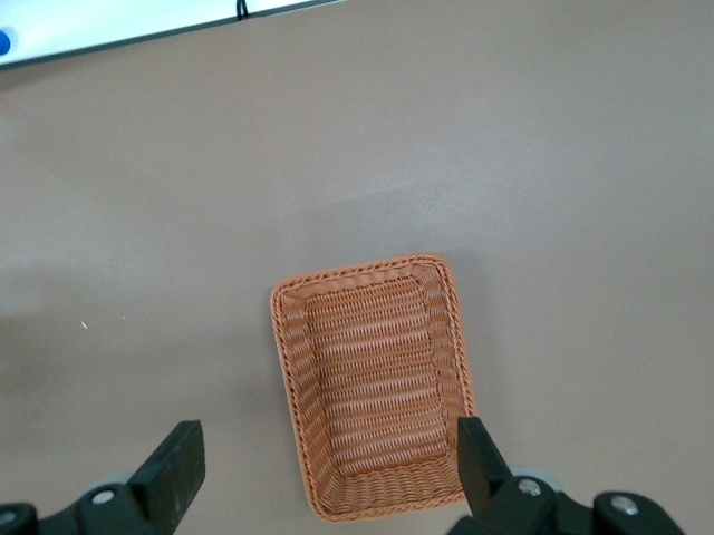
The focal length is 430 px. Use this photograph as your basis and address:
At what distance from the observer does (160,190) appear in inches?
24.92

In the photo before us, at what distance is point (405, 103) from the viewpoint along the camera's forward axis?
61.3cm

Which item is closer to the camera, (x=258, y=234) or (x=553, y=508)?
(x=553, y=508)

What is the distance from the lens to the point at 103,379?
2.126 feet

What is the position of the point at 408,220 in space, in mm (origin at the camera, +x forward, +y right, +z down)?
(620, 70, -71)

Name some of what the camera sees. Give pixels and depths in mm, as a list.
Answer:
- basket (375, 385): 629 mm

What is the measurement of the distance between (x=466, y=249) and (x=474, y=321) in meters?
0.105

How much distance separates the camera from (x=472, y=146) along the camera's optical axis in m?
0.611

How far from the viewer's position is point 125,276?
641 millimetres

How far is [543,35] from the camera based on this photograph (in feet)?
1.970

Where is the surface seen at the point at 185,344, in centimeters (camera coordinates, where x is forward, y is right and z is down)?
(64.1, -25.9, 11.3)

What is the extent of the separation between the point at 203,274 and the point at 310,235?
0.555ft

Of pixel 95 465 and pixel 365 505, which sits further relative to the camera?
pixel 95 465

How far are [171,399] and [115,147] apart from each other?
38.4 centimetres

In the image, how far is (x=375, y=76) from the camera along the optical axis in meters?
0.613

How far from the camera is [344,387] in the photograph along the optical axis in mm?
631

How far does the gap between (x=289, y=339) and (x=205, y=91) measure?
1.240 ft
